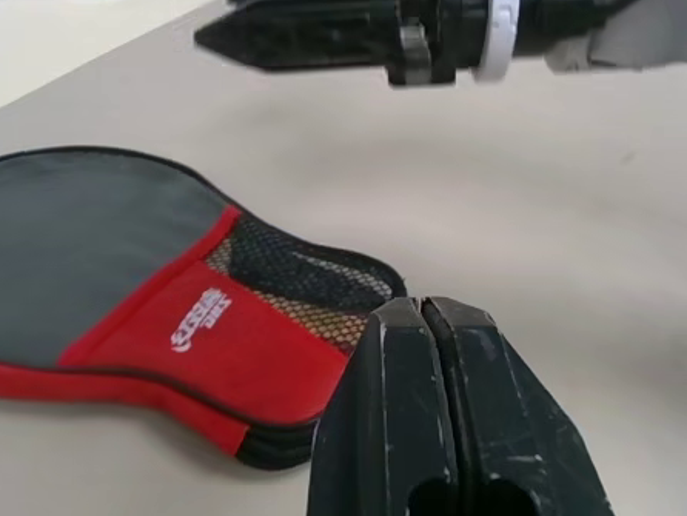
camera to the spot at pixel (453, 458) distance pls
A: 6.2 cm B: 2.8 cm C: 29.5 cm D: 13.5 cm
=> A
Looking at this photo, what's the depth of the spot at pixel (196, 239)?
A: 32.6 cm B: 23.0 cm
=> A
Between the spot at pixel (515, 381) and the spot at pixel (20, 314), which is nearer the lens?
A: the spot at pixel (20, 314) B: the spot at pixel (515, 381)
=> B
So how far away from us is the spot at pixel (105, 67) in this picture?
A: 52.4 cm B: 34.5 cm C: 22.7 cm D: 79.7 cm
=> A
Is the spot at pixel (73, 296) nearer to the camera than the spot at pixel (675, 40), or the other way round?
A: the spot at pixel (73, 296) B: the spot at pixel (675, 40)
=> B
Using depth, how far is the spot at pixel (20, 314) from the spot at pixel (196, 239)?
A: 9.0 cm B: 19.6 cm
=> A
